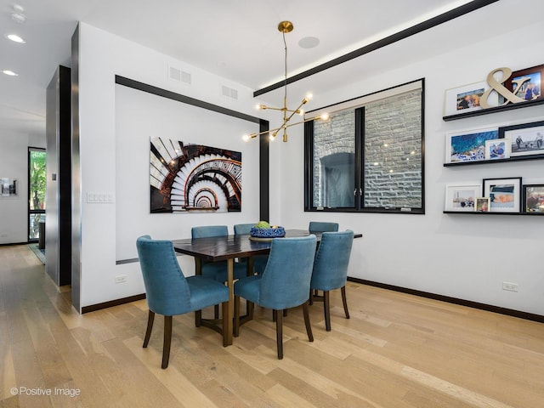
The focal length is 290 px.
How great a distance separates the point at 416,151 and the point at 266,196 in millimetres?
2566

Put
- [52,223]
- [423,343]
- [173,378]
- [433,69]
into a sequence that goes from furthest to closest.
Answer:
1. [52,223]
2. [433,69]
3. [423,343]
4. [173,378]

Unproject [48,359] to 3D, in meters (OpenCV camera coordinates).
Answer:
(-1.63, 1.13, 2.09)

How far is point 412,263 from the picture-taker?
368cm

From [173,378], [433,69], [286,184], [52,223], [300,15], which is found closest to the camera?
[173,378]

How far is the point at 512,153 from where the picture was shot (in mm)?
2918

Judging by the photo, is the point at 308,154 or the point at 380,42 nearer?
the point at 380,42

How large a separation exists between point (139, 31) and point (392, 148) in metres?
3.45

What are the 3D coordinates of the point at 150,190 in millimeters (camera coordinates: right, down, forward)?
(-1602, -173, 3758)

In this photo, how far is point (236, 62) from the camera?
3.91 metres

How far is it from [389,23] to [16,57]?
4.62 metres

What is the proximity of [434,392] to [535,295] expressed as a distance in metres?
1.97

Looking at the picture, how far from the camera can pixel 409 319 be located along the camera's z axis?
9.45ft

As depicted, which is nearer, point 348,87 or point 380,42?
point 380,42

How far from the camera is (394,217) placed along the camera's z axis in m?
3.87

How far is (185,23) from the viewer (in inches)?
120

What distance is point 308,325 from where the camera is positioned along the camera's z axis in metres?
2.37

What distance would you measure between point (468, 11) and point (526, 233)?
2228 mm

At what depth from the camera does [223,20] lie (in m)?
3.00

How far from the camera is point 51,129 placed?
430cm

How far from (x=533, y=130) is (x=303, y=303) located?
2.82 meters

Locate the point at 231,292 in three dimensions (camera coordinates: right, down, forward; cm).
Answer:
(-33, 72, 230)

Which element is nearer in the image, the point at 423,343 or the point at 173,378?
the point at 173,378
